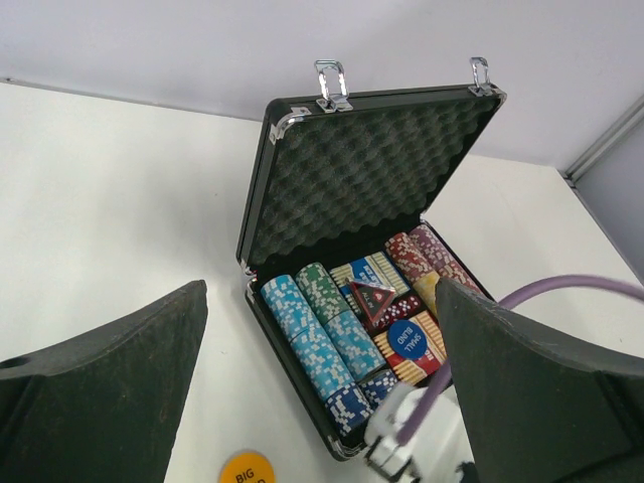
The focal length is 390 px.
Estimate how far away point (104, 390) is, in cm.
8.1
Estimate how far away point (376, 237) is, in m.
0.533
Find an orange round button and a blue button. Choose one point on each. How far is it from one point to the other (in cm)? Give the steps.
Orange round button: at (249, 467), depth ≈ 35.1 cm
Blue button: at (408, 341), depth ≈ 44.6 cm
Difference across the image ≈ 18.6 cm
Depth difference = 44.6 - 35.1 = 9.5 cm
Total distance = sqrt(difference across the image^2 + depth difference^2) = sqrt(18.6^2 + 9.5^2) = 20.9 cm
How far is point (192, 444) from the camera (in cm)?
35.1
